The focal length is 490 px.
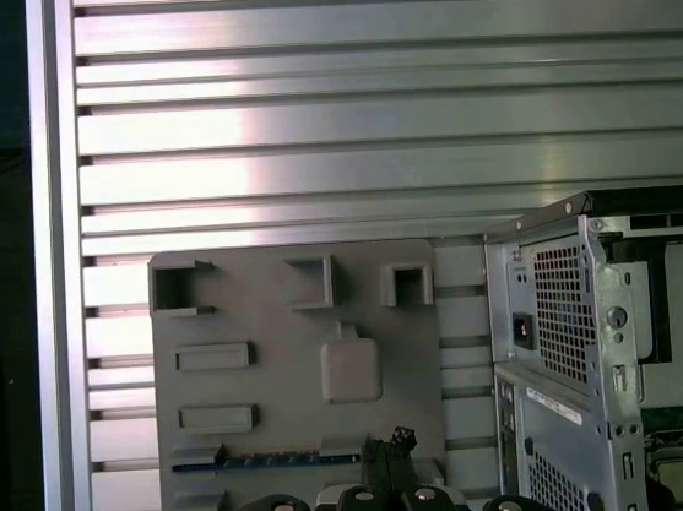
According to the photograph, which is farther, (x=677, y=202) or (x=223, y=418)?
(x=223, y=418)

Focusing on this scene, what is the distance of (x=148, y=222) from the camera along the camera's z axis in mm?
386

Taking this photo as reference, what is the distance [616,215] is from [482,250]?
0.17 metres

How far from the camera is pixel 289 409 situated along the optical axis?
367 millimetres

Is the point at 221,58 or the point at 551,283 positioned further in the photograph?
the point at 221,58

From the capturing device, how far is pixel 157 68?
1.292ft

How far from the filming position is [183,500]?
35.5cm

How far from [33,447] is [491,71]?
1.31 meters

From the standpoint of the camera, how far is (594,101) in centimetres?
38.9

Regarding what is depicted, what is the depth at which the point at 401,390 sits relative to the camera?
0.37 meters

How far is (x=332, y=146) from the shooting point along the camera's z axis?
38.8 centimetres

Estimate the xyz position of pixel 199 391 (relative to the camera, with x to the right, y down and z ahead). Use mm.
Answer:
(-108, 103, 367)

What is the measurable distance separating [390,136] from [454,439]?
0.799 ft

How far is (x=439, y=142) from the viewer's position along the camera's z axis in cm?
38.7

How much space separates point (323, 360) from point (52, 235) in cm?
27.4

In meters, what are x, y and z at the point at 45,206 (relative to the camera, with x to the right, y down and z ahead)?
(-0.232, -0.038, 0.385)

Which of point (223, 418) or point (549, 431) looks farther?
point (223, 418)

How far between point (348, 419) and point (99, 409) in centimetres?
19.4

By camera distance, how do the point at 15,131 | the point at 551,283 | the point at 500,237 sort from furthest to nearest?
the point at 15,131 → the point at 500,237 → the point at 551,283

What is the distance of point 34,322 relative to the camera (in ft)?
3.89

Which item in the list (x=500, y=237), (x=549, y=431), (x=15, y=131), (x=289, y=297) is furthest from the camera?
(x=15, y=131)

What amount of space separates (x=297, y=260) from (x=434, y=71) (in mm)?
190

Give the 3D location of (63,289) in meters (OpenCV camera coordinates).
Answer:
(-0.219, 0.027, 0.385)
